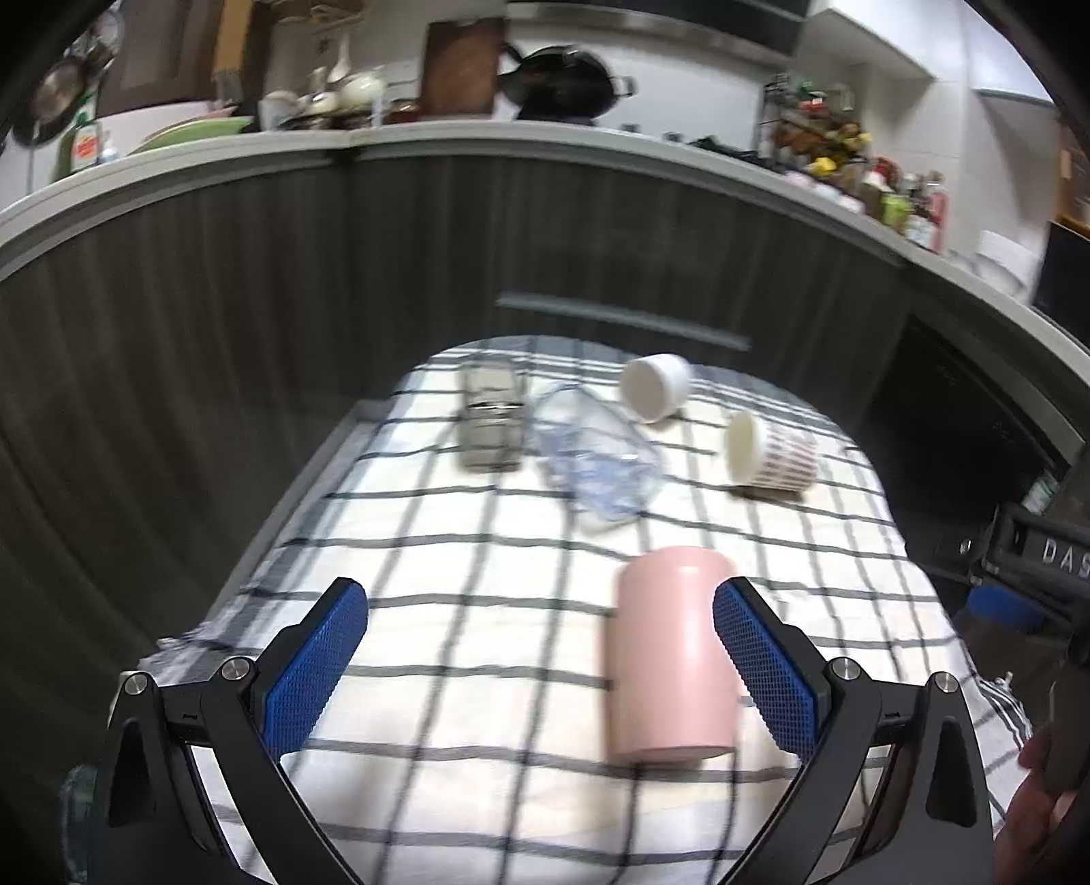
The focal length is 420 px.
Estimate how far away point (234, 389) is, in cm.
58.4
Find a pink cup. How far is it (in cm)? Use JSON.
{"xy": [672, 657], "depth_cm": 17.5}
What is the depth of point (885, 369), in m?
0.783
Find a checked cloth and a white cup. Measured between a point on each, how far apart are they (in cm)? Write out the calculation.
Checked cloth: pixel (443, 545), depth ≈ 28.7 cm
White cup: pixel (655, 385), depth ≈ 40.7 cm
Offset across the image ≈ 22.8 cm
Depth offset = 40.7 - 28.7 = 12.0 cm
Distance = √(offset across the image² + depth offset²) = √(22.8² + 12.0²) = 25.8 cm
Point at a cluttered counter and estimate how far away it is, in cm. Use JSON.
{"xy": [409, 130], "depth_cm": 63.1}
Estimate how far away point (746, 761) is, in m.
0.176
